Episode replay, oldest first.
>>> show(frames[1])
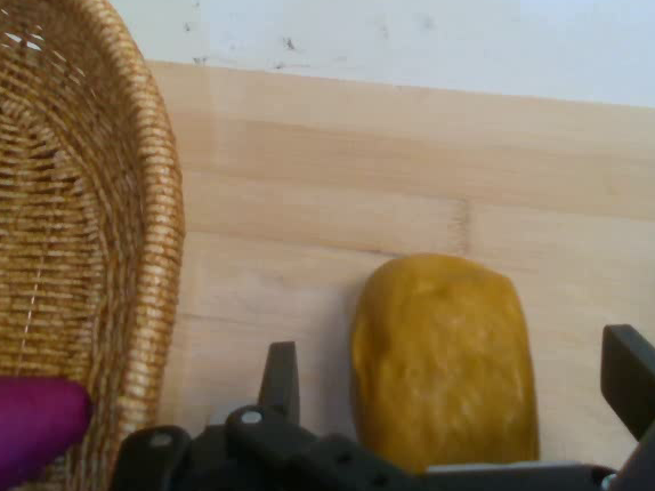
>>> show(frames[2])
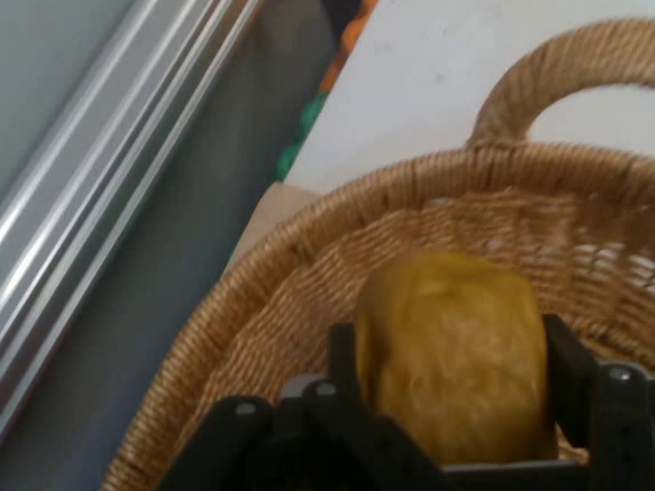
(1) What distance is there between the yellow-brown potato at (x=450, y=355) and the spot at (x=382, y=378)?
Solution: 1.6 centimeters
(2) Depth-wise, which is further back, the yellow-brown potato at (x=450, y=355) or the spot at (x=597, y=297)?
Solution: the spot at (x=597, y=297)
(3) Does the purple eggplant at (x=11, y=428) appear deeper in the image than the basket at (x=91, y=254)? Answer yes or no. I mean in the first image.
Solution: no
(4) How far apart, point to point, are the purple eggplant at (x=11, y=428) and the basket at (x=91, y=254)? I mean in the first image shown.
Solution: 6.9 centimeters
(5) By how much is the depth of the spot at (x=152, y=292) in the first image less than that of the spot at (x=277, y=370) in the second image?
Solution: 11.5 centimeters
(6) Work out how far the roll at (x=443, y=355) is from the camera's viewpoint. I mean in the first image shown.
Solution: 20.3 centimeters
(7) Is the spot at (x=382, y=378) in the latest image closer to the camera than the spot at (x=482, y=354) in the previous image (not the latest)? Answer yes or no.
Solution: yes
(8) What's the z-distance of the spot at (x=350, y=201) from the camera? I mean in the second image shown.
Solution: 29.7 centimeters
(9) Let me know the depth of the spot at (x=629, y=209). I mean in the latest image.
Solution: 27.7 centimeters
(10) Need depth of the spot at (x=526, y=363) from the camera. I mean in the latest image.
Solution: 15.7 centimeters
